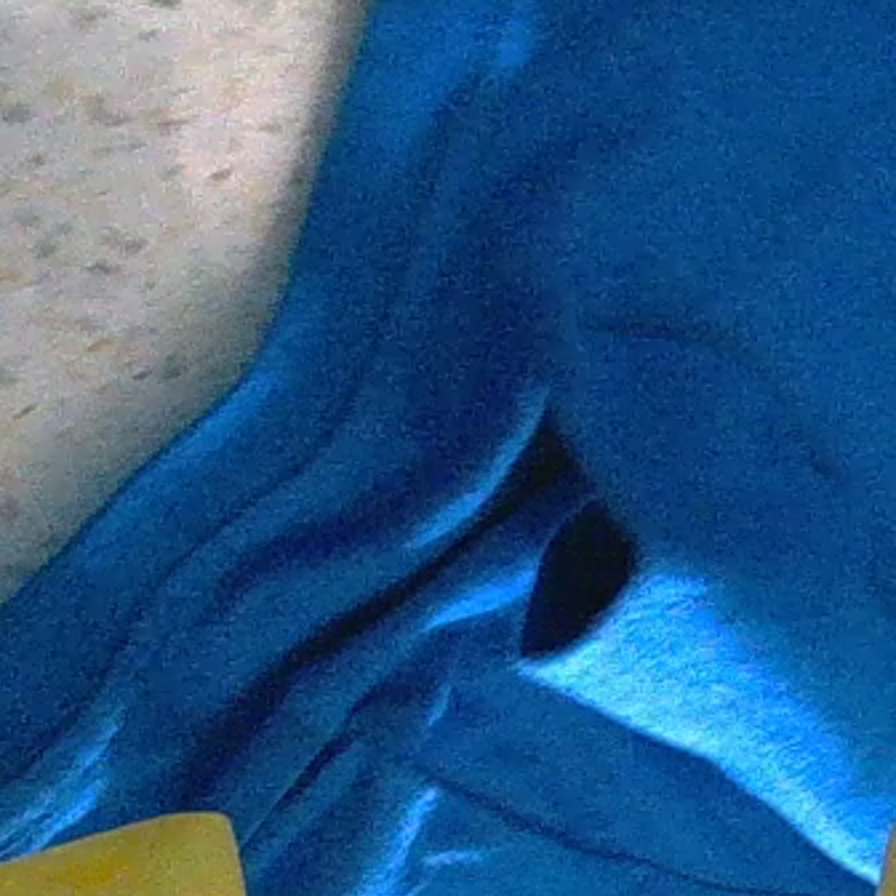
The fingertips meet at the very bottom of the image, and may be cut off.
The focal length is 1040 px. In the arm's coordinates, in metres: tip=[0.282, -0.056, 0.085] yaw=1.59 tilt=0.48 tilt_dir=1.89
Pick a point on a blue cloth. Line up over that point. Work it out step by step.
Blue cloth: at (806, 412)
Where the gripper would land: (354, 588)
Gap right in the picture ≈ 0.080 m
Gap up in the picture ≈ 0.016 m
Picture right, in the arm's axes = (cos(yaw), sin(yaw)) = (cos(1.59), sin(1.59)) = (-0.019, 1.000)
Picture up, in the arm's axes = (-sin(yaw), cos(yaw)) = (-1.000, -0.019)
Move = gap right × picture right + gap up × picture up = 0.080 × (-0.019, 1.000) + 0.016 × (-1.000, -0.019) = (-0.018, 0.080) m
Target = tip + move = (0.282, -0.056) + (-0.018, 0.080) = (0.264, 0.024) m
Length of the move = √((-0.018)² + 0.080²) = 0.082 m
Lined up before moving (within 0.02 m)? 0.082 ≥ 0.02, so no
